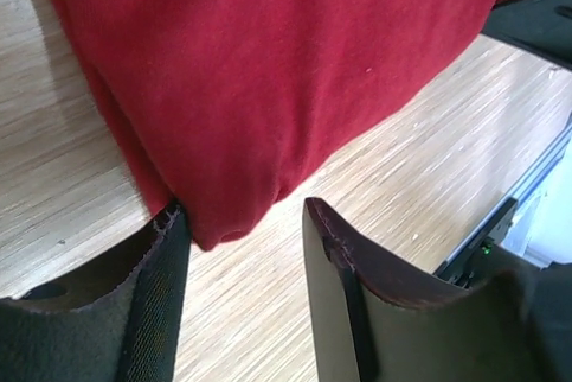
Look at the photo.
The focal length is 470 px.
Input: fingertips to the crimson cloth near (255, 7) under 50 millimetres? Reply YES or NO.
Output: NO
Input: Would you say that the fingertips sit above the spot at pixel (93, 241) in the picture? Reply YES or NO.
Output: YES
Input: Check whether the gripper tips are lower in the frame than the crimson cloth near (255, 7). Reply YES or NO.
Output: YES
